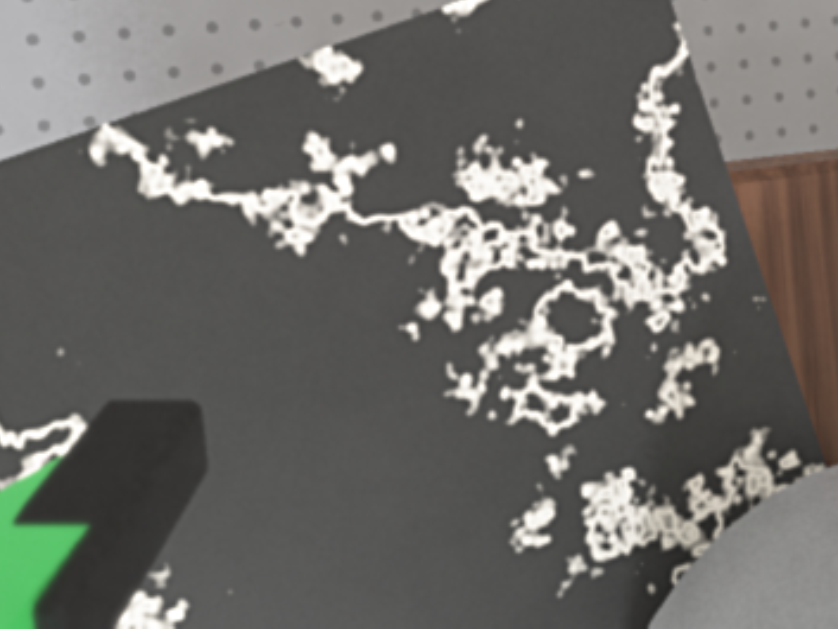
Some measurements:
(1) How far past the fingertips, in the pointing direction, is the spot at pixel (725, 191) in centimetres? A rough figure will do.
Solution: 8 centimetres
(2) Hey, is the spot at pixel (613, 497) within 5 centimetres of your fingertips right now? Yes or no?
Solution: no
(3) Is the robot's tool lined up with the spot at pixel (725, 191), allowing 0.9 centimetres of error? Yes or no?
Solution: no
